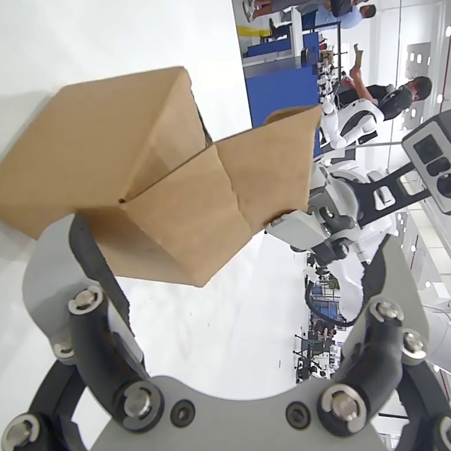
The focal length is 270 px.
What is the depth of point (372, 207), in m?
0.261
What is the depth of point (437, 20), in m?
5.665
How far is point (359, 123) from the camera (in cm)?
214.9
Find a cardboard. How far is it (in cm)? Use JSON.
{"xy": [122, 151], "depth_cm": 11.0}
